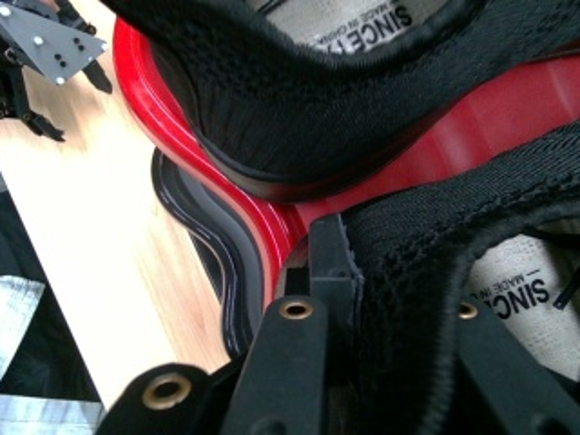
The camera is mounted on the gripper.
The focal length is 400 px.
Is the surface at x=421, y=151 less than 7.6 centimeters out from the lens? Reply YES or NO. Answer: NO.
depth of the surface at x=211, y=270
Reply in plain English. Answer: The range from the camera to the surface at x=211, y=270 is 45.4 centimeters.
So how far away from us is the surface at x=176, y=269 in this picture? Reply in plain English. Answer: The photo places the surface at x=176, y=269 at a depth of 46.9 centimeters.
